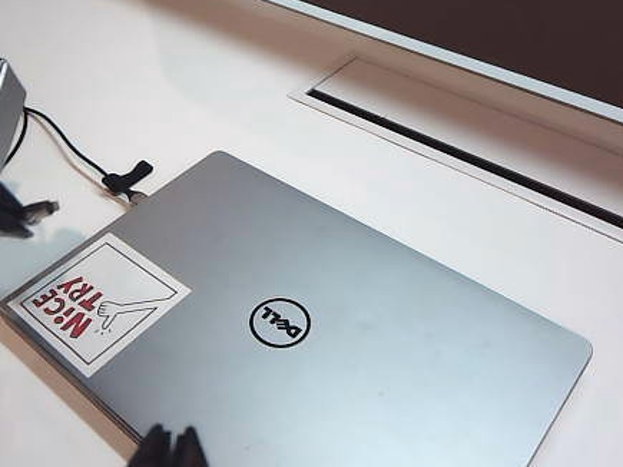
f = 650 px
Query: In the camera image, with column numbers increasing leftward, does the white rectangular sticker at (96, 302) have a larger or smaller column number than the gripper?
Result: larger
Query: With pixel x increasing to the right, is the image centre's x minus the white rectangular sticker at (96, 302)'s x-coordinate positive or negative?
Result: positive
